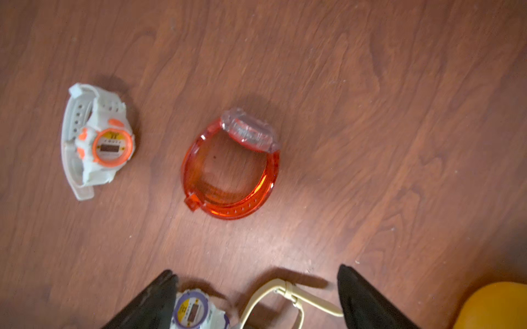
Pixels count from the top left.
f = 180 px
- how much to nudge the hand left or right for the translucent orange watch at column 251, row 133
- left by 6 millimeters
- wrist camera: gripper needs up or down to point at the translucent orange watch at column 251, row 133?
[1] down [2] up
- 2
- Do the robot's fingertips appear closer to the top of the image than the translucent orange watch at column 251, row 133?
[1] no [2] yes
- 1
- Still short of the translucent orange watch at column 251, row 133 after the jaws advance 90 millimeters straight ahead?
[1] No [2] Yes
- 1
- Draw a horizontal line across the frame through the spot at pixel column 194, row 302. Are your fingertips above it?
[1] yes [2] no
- 1
